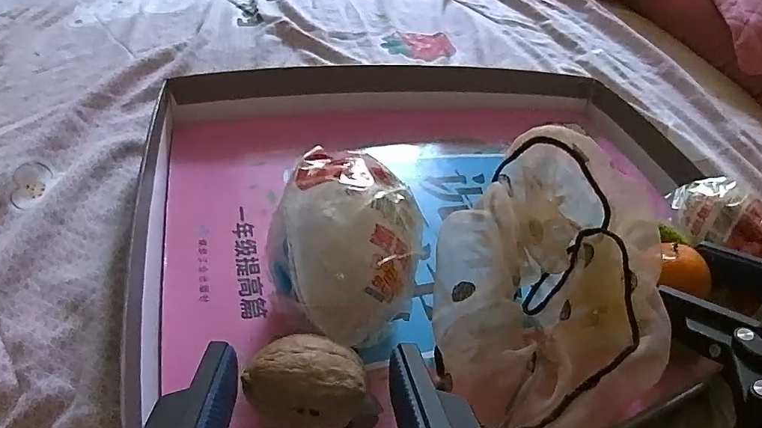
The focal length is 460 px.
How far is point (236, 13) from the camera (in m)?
0.375
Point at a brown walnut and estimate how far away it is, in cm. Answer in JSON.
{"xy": [307, 385], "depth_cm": 11.6}
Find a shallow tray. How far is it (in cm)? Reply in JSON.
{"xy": [146, 247], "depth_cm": 16.5}
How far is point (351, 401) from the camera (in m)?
0.119
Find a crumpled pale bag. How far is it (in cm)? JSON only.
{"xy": [550, 292], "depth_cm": 14.1}
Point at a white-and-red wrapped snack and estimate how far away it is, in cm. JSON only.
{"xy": [348, 247], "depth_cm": 13.4}
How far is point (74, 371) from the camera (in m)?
0.146
